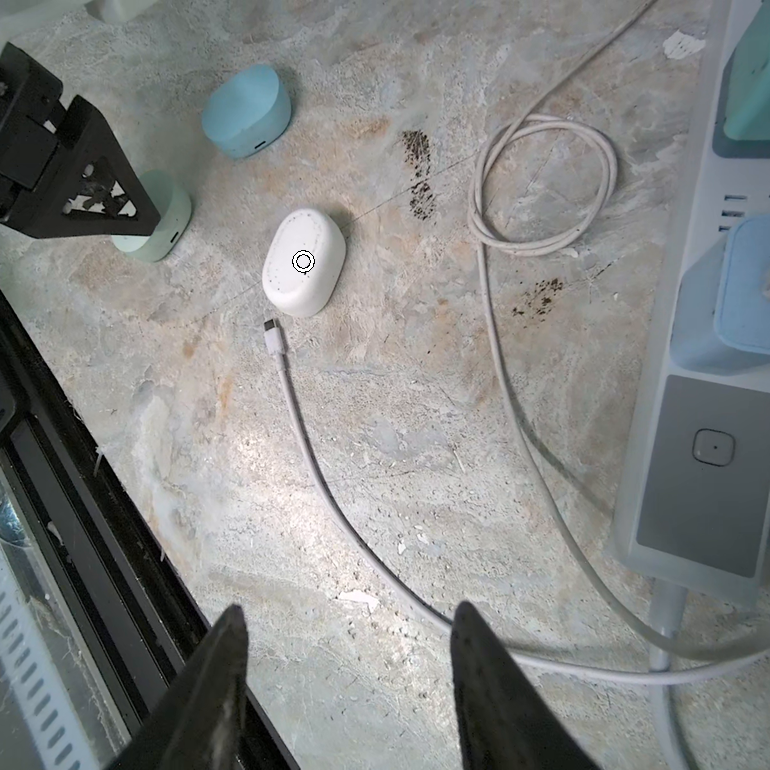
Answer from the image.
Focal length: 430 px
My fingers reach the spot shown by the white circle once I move 2.2cm to the left, 3.5cm up and 18.5cm forward.
